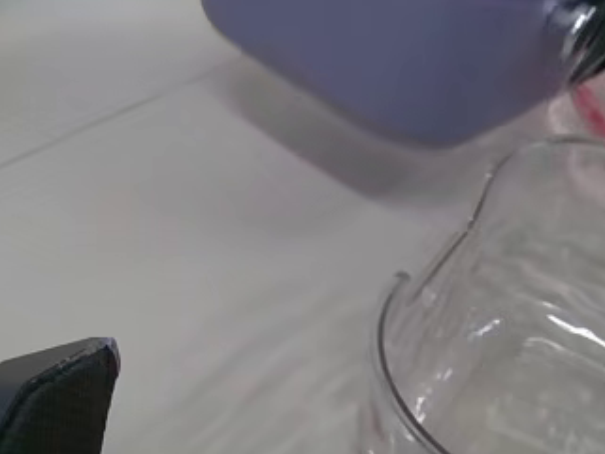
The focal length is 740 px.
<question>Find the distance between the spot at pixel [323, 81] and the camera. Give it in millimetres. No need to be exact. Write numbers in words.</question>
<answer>Two hundred ninety-one millimetres.</answer>
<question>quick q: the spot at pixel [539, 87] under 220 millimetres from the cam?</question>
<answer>No.</answer>
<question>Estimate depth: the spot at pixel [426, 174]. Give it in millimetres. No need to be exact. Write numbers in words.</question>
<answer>Three hundred forty-two millimetres.</answer>
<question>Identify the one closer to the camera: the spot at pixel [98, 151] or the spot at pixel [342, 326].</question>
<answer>The spot at pixel [342, 326].</answer>
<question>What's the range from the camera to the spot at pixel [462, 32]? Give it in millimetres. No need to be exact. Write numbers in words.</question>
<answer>Two hundred fifty-seven millimetres.</answer>
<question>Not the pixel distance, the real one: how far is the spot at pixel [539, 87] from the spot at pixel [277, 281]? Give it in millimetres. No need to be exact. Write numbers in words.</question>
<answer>One hundred twenty-six millimetres.</answer>
